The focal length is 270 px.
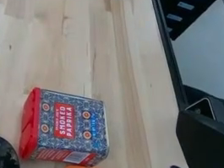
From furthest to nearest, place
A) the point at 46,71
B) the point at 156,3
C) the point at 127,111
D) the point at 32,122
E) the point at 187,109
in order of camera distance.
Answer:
1. the point at 156,3
2. the point at 187,109
3. the point at 127,111
4. the point at 46,71
5. the point at 32,122

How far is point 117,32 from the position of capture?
0.46 metres

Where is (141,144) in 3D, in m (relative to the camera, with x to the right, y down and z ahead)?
(0.035, 0.075, 0.360)

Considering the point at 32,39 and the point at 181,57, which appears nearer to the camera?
the point at 32,39

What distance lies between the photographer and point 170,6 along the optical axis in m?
0.76

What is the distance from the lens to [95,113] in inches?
11.50

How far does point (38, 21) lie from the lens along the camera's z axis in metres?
0.39

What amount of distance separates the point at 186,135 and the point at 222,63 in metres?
2.30

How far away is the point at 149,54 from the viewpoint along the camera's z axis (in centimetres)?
46.9

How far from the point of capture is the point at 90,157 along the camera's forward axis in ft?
0.91

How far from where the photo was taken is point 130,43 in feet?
1.51

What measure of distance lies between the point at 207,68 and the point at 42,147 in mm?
2022

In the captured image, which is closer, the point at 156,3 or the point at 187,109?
the point at 187,109

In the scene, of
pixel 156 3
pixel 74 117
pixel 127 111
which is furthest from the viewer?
pixel 156 3

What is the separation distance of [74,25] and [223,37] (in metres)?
2.31

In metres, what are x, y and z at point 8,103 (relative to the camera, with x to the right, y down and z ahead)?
(-0.118, 0.022, 0.297)

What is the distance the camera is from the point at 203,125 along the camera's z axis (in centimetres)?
9.8

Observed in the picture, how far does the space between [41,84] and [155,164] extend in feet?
0.57

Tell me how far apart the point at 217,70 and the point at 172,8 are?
1525 mm

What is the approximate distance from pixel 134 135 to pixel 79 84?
0.10 metres

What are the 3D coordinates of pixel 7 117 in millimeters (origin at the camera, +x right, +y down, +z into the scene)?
(-115, 38, 287)

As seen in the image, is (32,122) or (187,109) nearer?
(32,122)

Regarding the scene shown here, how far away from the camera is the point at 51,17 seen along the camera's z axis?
16.00 inches
